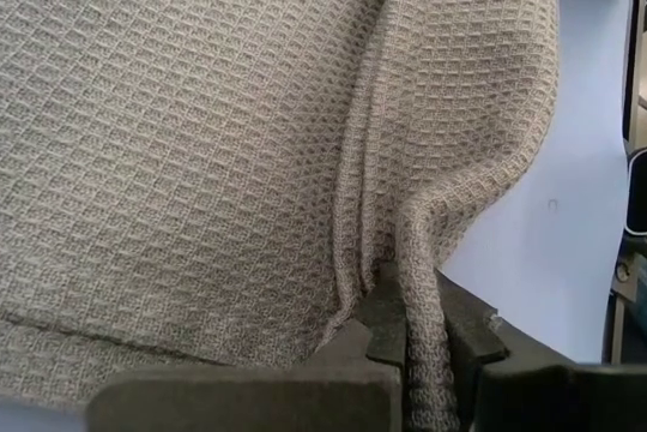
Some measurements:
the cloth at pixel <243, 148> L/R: Left.
